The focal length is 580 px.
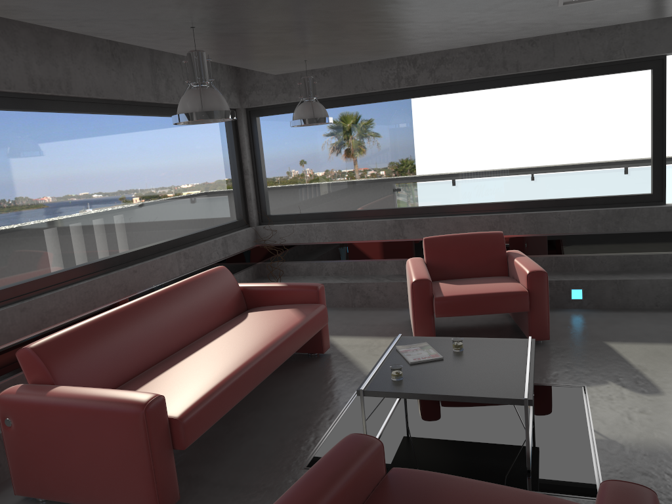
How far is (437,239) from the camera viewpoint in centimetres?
586

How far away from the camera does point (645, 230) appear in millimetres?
6015

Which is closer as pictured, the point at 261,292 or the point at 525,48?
the point at 261,292

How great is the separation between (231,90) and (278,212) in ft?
5.29

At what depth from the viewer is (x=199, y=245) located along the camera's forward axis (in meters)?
6.30

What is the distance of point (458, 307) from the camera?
16.4ft

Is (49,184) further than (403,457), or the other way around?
(49,184)

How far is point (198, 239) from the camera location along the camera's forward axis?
21.2 ft

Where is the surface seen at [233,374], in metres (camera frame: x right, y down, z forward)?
(-0.64, 0.77, 3.64)

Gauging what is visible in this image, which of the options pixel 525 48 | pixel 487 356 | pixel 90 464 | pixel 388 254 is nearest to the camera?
pixel 90 464

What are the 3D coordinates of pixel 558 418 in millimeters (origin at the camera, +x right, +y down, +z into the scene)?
(1440, 1075, 3761)

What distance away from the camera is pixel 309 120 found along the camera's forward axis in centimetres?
509

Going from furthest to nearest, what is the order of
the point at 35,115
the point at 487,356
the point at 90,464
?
the point at 35,115 > the point at 487,356 > the point at 90,464

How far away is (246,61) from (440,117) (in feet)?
8.58

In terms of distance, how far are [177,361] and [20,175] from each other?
186 centimetres

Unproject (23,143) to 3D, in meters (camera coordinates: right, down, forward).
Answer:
(-2.36, -0.82, 4.39)

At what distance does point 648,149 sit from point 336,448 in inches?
208

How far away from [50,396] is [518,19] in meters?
3.92

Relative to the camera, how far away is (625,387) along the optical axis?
13.5 feet

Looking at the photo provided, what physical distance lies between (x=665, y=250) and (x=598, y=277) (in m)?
0.75

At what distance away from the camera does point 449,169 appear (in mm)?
6746

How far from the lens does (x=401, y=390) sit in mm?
3395

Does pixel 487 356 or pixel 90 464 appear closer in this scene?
pixel 90 464
